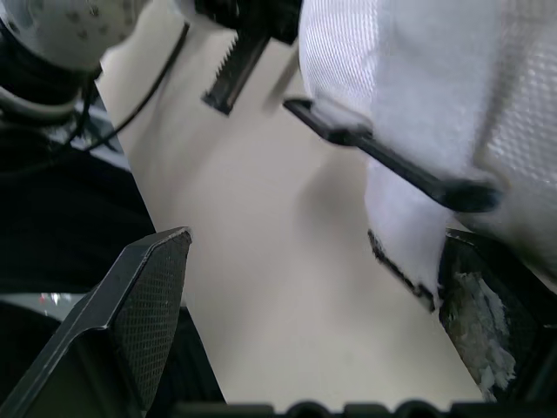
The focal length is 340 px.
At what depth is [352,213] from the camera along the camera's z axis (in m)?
0.13

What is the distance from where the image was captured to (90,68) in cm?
21.5

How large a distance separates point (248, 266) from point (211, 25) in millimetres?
112

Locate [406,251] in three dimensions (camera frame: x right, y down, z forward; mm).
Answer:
(32, 10, 87)

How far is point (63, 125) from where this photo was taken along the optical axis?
26.1cm

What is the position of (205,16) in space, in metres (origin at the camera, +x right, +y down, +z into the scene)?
(-0.033, -0.086, 0.149)

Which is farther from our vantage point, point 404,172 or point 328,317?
point 328,317

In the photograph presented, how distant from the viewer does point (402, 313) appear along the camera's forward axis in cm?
10.4

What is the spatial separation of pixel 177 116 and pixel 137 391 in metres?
0.21

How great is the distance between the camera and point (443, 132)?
62 millimetres

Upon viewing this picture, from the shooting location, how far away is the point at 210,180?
197 millimetres

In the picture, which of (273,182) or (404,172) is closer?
(404,172)

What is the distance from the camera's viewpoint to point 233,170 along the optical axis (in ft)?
0.60

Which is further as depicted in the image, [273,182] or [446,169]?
[273,182]

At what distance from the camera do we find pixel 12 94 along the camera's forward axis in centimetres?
20.5

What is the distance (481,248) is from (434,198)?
0.02m

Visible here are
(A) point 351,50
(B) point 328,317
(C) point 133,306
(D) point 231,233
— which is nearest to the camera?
(C) point 133,306

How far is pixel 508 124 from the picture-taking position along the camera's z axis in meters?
0.06

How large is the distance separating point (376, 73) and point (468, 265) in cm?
4.7

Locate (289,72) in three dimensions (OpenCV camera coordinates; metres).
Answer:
(0.004, -0.067, 0.164)

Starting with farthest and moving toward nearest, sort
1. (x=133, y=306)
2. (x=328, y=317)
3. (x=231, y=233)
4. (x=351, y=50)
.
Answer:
1. (x=231, y=233)
2. (x=328, y=317)
3. (x=351, y=50)
4. (x=133, y=306)

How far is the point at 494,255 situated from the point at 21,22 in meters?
0.23

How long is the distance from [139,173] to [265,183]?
14.3 centimetres
